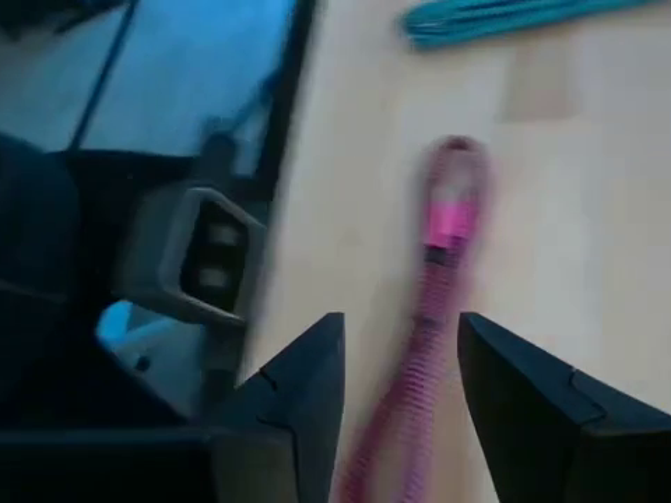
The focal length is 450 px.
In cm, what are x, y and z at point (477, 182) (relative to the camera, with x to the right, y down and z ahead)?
(5.8, -2.8, 18.2)

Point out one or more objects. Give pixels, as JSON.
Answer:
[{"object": "cable", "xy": [445, 222]}]

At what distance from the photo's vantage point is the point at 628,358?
0.459 feet

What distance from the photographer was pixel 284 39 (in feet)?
0.888

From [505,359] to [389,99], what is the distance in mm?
172

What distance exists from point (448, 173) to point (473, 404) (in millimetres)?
116

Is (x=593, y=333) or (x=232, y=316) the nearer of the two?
(x=593, y=333)

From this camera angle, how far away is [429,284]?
0.552 ft

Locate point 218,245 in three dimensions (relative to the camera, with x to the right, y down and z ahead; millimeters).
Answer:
(-45, -2, 180)

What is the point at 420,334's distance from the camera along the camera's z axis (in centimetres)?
16.4

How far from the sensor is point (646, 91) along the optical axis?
0.560 feet

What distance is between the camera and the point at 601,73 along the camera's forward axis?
7.14 inches

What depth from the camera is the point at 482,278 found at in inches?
6.65

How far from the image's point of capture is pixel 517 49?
0.203 meters

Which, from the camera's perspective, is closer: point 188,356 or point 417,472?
point 417,472

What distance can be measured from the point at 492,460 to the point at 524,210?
0.375 feet

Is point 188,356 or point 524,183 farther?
point 188,356

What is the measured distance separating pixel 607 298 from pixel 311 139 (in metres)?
0.152
